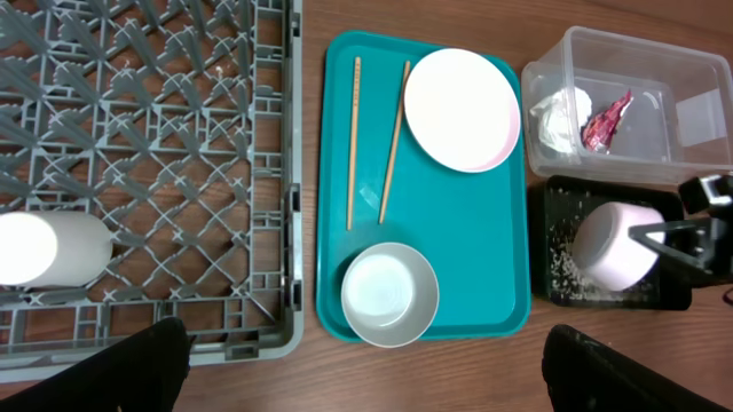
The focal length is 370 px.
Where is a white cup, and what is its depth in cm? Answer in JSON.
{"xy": [52, 251], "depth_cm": 29.6}
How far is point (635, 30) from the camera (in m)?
0.693
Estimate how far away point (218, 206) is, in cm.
43.5
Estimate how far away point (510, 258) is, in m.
0.538
